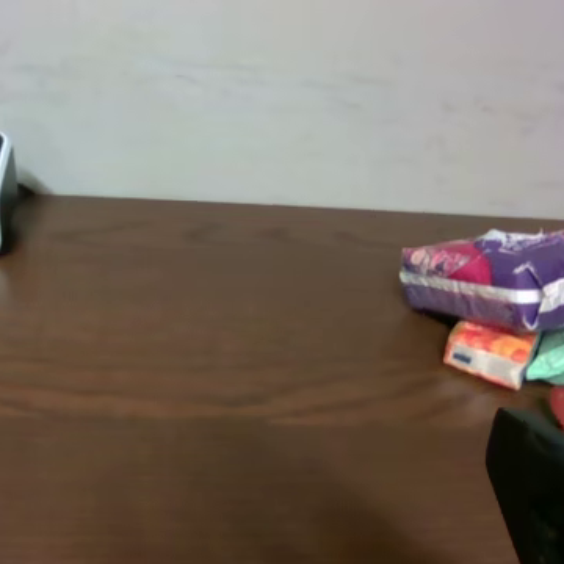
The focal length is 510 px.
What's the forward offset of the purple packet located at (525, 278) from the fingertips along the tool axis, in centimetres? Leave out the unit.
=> 23.4
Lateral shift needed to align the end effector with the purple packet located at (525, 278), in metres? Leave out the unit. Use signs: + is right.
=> 0.202
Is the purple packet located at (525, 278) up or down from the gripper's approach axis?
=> down
